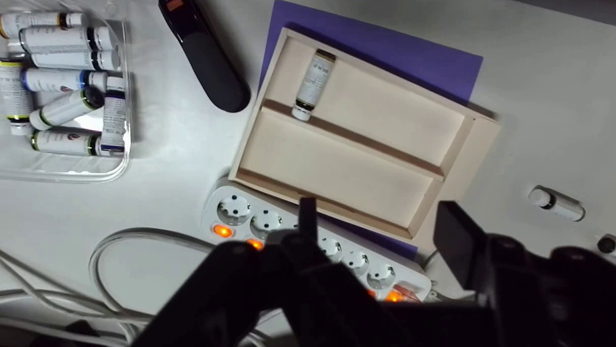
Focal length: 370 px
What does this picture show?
A dark gripper hovers over a pale surface with a wooden tray holding one small tube, a clear bin of similar tubes, a power strip and a black handheld object.
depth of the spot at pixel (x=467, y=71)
~45.9 cm
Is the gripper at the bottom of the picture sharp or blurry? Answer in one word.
Blurry
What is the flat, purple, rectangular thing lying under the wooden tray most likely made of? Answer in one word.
Paper
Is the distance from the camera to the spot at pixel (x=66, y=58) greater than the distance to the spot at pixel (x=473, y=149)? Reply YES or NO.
NO
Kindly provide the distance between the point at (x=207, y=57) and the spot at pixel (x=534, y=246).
~52.4 cm
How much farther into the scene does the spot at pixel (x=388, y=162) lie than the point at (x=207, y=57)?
~10.1 cm
